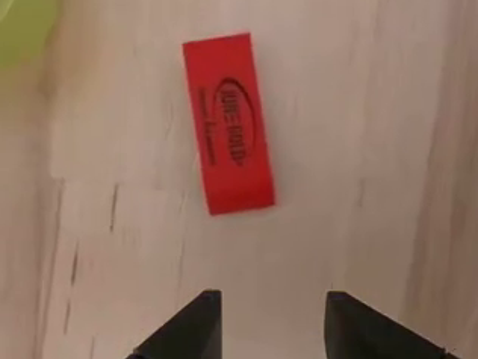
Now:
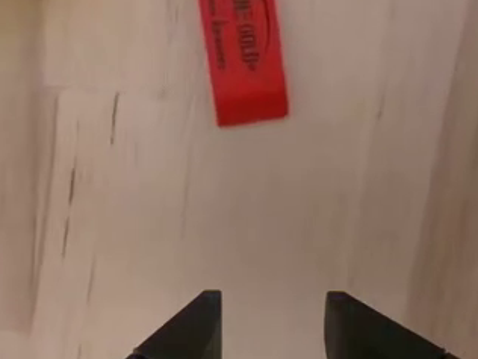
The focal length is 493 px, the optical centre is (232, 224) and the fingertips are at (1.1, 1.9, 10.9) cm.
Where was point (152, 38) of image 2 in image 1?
[149, 136]
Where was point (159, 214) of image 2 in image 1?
[155, 295]
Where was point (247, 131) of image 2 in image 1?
[237, 219]
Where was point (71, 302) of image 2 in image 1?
out of view
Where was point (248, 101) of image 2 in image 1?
[237, 192]
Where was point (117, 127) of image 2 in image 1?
[116, 215]
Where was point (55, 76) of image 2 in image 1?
[59, 169]
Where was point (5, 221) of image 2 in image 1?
[10, 300]
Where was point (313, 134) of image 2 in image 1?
[299, 221]
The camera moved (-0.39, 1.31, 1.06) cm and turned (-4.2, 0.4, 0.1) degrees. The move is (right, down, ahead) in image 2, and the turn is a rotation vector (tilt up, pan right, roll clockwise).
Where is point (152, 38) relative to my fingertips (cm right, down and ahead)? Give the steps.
Same point in image 1: (149, 136)
Lens distortion: small
Without the rotation = (149, 136) rotated by (4.2, -0.4, -0.1) degrees = (144, 98)
Shift in y = 98 - 38 = 60 px
Pixels from centre = 98 - 224 = -126 px
Depth = (focal length * move down - pixels from centre * move ahead) / shift = (493 * 1.31 - (-126) * 1.06) / 60 = (645.83 - (-133.56)) / 60 = 779.39 / 60 = 13.0 cm
Right of the camera = (x - centre x) * depth / focal length = (152 - 232) * 13.0 / 493 = -2.1 cm
Down from the camera = (y - centre y) * depth / focal length = (38 - 224) * 13.0 / 493 = -4.9 cm
From the fingertips = (right, down, depth) - fingertips = (-2.1, -4.9, 13.0) - (1.1, 1.9, 10.9) = (-3.2, -6.8, 2.1) cm
If I closed now, would that point be between the fingertips? no
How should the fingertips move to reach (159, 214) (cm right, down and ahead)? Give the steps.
Same point in image 1: (155, 295)
Lens distortion: small
Without the rotation = (155, 295) rotated by (4.2, -0.4, -0.1) degrees = (152, 259)
Shift in y = 259 - 214 = 45 px
Pixels from centre = 259 - 224 = 35 px
Depth = (focal length * move down - pixels from centre * move ahead) / shift = (493 * 1.31 - 35 * 1.06) / 45 = (645.83 - 37.1) / 45 = 608.73 / 45 = 13.5 cm
Right of the camera = (x - centre x) * depth / focal length = (159 - 232) * 13.5 / 493 = -2.0 cm
Down from the camera = (y - centre y) * depth / focal length = (214 - 224) * 13.5 / 493 = -0.3 cm
From the fingertips = (right, down, depth) - fingertips = (-2.0, -0.3, 13.5) - (1.1, 1.9, 10.9) = (-3.1, -2.2, 2.6) cm
If I closed now, would that point be between the fingertips? no
